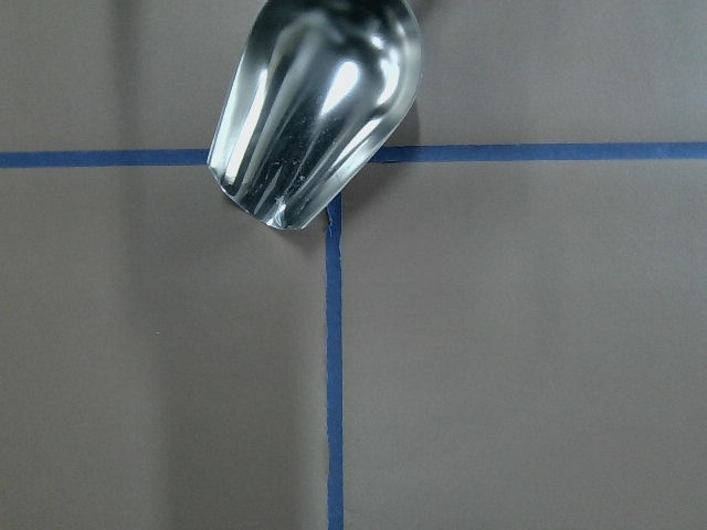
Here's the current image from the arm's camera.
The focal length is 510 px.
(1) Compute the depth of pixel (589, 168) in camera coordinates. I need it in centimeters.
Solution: Around 31.4 centimeters.
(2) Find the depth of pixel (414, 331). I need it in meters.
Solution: Around 0.322 meters.
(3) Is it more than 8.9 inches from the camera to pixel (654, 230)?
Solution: Yes.
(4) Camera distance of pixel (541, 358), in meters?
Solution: Around 0.320 meters.
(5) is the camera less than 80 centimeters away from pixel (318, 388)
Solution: Yes.
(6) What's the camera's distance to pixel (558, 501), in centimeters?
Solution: Around 32.4 centimeters.
